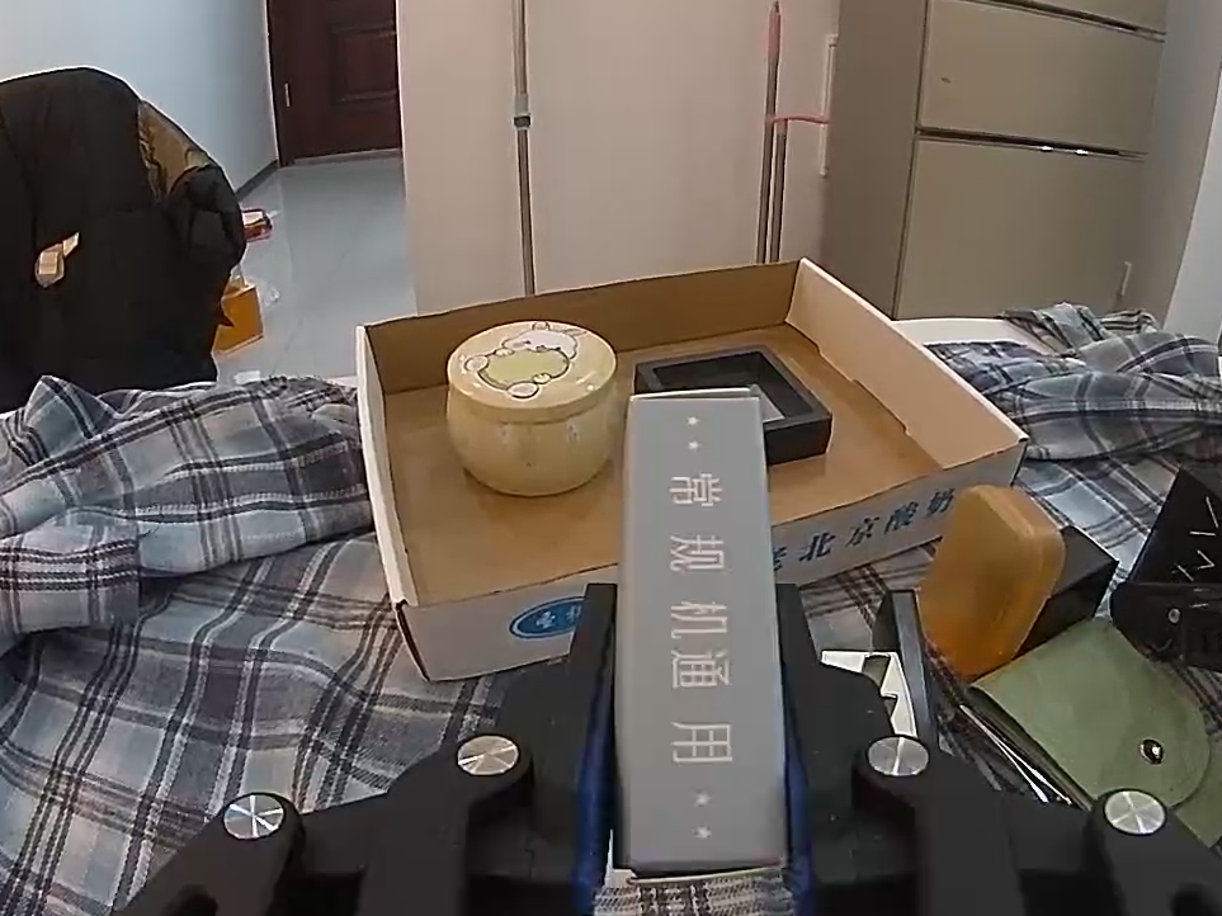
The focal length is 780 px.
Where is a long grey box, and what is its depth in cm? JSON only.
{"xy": [696, 641], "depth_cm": 9.0}
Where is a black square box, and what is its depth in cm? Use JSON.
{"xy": [800, 430], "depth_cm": 33.5}
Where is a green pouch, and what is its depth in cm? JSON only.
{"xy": [1112, 730], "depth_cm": 20.6}
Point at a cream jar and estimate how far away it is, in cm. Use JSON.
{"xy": [531, 412], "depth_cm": 28.7}
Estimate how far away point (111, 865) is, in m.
0.149
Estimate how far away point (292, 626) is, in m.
0.243
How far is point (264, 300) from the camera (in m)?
2.283
